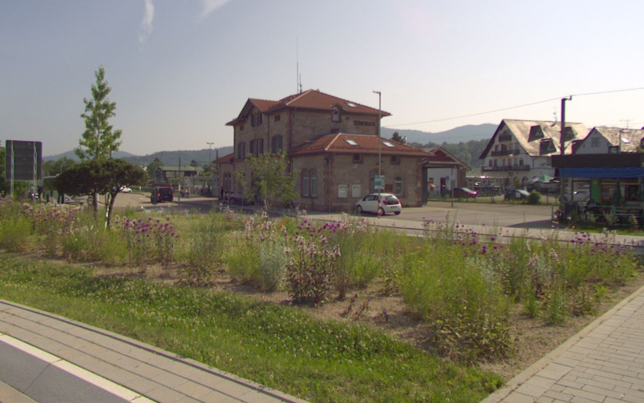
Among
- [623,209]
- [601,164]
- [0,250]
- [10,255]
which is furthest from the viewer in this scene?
[623,209]

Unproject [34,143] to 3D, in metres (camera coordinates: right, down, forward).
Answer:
(-26.93, -5.25, 42.92)

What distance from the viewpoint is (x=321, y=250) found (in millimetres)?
10273

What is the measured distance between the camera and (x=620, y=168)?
26.3 meters

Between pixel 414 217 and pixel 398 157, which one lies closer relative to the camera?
pixel 414 217

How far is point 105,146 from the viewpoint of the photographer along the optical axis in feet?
69.8

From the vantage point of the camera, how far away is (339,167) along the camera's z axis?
124ft

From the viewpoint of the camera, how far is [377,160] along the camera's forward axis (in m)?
39.6

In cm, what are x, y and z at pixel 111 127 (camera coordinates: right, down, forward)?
(-948, -323, 2106)

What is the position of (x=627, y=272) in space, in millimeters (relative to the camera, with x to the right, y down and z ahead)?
(5047, 1119, 9030)

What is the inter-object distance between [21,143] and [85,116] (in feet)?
88.5

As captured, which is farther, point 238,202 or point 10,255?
point 238,202

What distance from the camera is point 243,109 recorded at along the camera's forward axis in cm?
4869

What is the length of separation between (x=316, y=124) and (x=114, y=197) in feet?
99.4

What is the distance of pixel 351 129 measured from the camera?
45484 millimetres

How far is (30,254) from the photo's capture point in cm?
903

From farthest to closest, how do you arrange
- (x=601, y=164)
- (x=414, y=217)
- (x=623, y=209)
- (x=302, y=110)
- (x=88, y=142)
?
(x=302, y=110), (x=414, y=217), (x=623, y=209), (x=601, y=164), (x=88, y=142)

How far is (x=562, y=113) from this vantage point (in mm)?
50517

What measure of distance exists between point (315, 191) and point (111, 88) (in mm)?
20150

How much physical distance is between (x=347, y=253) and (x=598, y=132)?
85.8 metres

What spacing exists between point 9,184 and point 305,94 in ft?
107

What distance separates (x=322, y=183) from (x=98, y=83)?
20.0m

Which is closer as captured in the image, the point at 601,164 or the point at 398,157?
the point at 601,164
